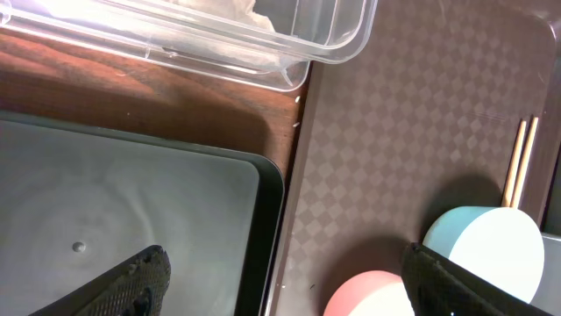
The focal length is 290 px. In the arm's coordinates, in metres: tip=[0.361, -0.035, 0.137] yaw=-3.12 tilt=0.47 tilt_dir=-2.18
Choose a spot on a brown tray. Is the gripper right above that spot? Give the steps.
Brown tray: pixel (415, 109)
Spot straight below the gripper: (229, 185)
Error right in the image ≈ 0.178 m
Error up in the image ≈ 0.068 m
Image right, in the arm's axes = (cos(yaw), sin(yaw)) = (cos(-3.12), sin(-3.12)) = (-1.000, -0.022)
Image up, in the arm's axes = (-sin(yaw), cos(yaw)) = (0.022, -1.000)
Move = error right × image right + error up × image up = 0.178 × (-1.000, -0.022) + 0.068 × (0.022, -1.000) = (-0.177, -0.072) m
New position = tip + move = (0.361, -0.035) + (-0.177, -0.072) = (0.184, -0.107) m
Length of the move = √((-0.177)² + (-0.072)²) = 0.191 m
Lined up (within 0.02 m)? 0.191 ≥ 0.02, so no
